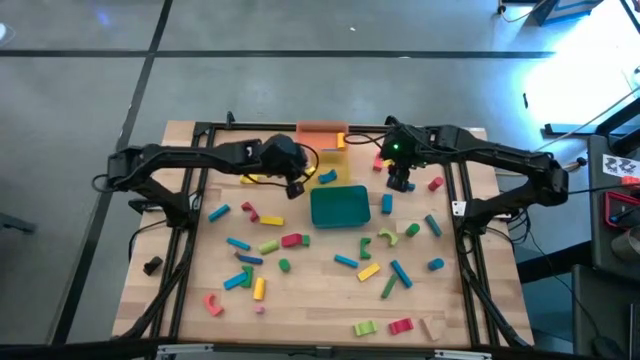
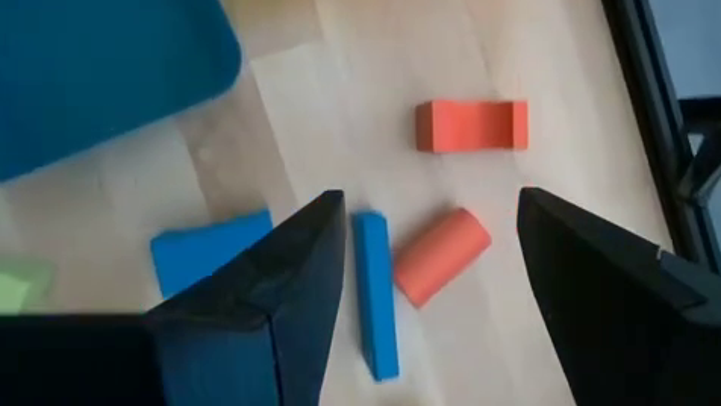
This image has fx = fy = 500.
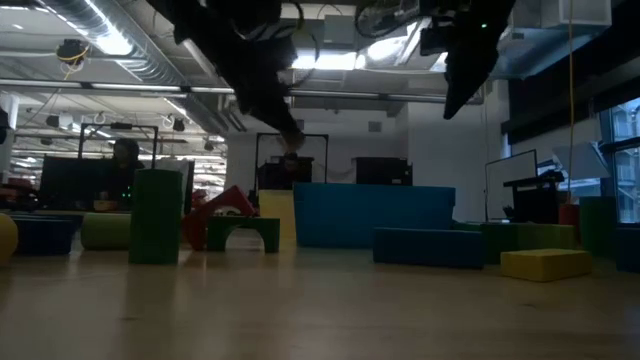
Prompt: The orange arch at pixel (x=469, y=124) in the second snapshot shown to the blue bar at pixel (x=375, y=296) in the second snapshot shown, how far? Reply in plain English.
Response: Somewhere around 115 millimeters.

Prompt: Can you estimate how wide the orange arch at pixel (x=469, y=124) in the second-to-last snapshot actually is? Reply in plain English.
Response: Just about 31 millimeters.

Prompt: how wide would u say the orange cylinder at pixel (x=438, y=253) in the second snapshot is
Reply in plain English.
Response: Probably around 30 millimeters.

